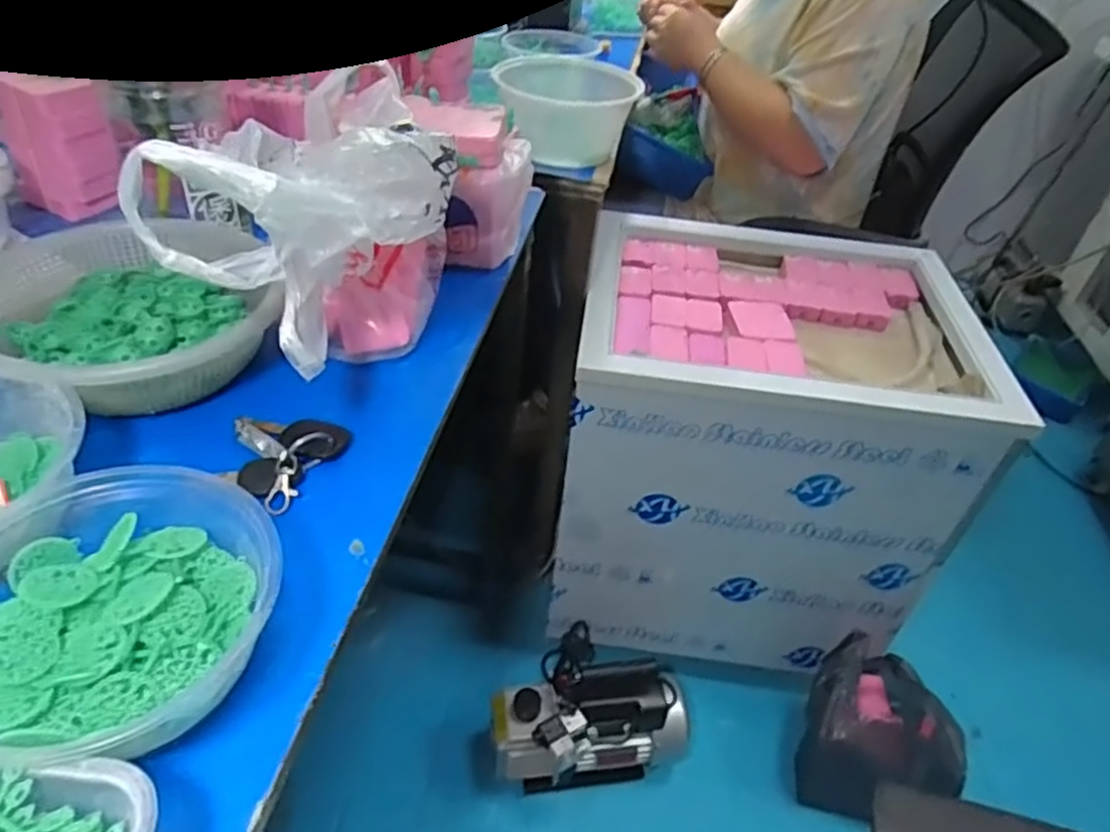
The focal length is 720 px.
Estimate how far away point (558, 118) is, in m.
0.773
